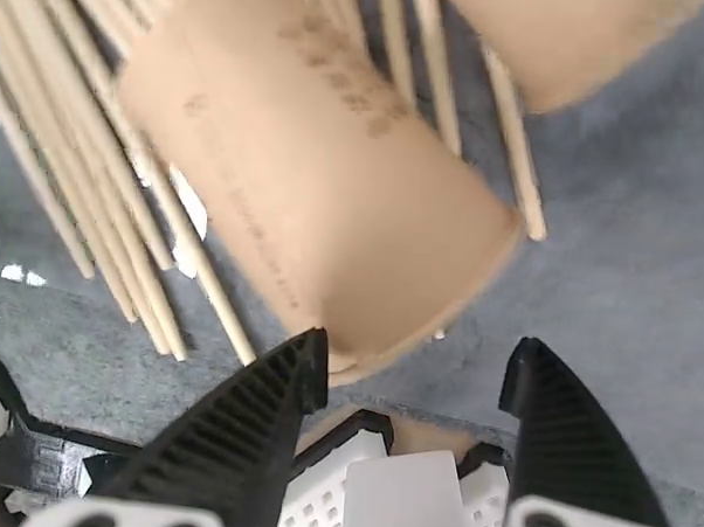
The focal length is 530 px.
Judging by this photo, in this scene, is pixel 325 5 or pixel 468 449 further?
pixel 468 449

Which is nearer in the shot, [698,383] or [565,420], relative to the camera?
[565,420]

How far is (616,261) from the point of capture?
192 millimetres

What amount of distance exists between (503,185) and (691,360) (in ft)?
0.35

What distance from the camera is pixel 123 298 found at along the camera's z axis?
0.659 feet

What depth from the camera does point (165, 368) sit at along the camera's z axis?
8.48 inches

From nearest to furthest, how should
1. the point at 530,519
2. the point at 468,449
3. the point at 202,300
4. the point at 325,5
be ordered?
the point at 530,519 < the point at 325,5 < the point at 202,300 < the point at 468,449

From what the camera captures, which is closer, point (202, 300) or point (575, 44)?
point (575, 44)

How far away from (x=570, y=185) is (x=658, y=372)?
8.9cm

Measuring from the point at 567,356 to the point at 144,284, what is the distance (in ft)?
0.54

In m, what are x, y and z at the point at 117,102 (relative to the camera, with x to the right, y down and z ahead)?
(-0.075, -0.052, 0.173)

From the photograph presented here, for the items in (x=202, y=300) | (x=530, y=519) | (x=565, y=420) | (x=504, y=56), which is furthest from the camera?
(x=202, y=300)

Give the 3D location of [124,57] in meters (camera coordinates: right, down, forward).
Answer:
(-0.071, -0.064, 0.168)

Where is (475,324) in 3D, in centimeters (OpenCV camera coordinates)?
(4.8, 2.4, 20.3)

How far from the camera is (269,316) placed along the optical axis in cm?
20.4

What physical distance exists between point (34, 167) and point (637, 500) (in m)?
0.20

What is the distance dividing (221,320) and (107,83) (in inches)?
3.59

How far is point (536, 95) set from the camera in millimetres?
119

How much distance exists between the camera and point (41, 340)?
0.21 m

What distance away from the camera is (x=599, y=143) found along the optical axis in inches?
6.96

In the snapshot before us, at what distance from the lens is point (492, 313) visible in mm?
201

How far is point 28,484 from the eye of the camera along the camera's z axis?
238 millimetres

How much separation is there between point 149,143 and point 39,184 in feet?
0.14
